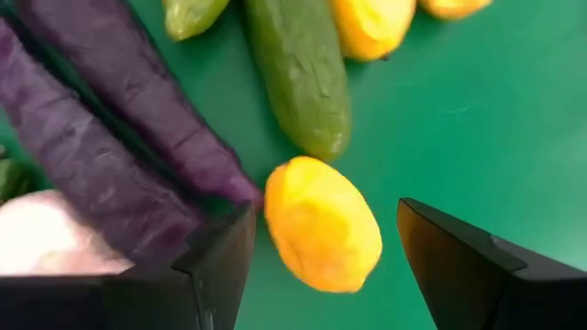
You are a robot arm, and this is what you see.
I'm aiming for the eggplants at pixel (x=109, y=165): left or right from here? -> left
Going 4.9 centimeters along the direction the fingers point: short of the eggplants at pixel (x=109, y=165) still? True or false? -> False
